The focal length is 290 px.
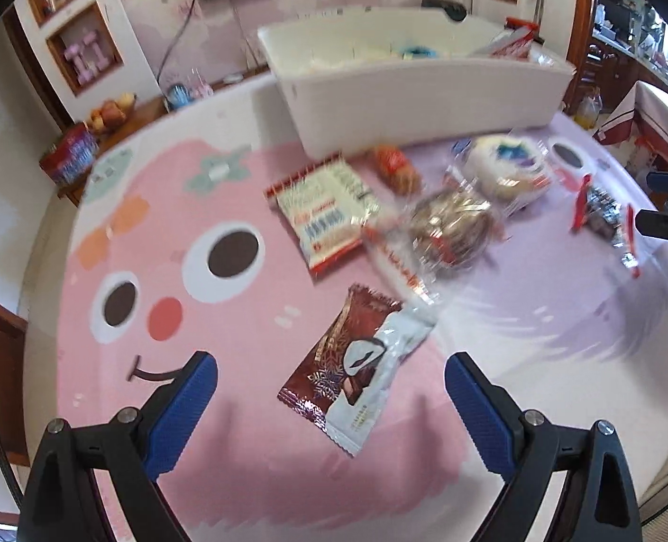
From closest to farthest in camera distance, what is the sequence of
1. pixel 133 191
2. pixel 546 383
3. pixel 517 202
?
pixel 546 383 < pixel 517 202 < pixel 133 191

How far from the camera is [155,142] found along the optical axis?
31.9 cm

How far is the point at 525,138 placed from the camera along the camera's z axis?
7.31 inches

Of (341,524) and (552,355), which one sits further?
(552,355)

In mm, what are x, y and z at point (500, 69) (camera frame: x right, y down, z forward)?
(140, -168, 169)

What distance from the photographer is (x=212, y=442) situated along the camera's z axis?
0.137 metres

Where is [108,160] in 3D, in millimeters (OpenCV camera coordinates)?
(-351, -175, 331)

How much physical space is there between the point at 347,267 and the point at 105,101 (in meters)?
1.453

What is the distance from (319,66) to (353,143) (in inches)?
9.15

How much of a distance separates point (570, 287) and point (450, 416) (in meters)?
0.126

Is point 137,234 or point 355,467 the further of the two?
point 137,234

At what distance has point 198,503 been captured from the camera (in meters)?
0.116

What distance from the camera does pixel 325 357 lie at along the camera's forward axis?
14.6 cm

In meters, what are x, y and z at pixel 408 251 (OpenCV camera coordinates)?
(0.045, -0.012, 0.171)

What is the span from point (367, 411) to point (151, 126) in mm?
483

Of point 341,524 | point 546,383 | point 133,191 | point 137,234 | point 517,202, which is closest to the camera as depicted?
point 341,524

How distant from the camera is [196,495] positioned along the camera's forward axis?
0.119m

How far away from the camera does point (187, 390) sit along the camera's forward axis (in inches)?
3.27

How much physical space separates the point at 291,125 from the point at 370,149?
106 millimetres

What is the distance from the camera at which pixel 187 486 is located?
0.122m

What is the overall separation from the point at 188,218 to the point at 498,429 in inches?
10.00

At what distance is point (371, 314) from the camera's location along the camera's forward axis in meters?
0.150

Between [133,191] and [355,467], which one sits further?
[133,191]
